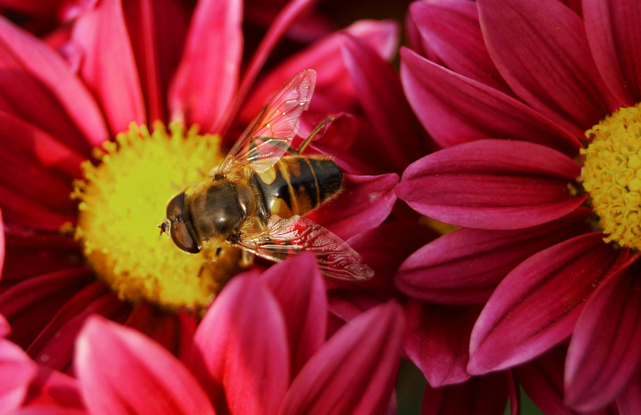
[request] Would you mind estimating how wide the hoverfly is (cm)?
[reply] 1.4 cm
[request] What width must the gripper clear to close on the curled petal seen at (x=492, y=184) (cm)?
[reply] 0.6 cm
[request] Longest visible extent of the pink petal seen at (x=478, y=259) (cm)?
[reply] 1.4 cm
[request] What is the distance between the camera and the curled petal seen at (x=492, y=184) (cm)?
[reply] 6.0 cm
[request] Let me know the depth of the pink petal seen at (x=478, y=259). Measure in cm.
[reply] 6.0 cm
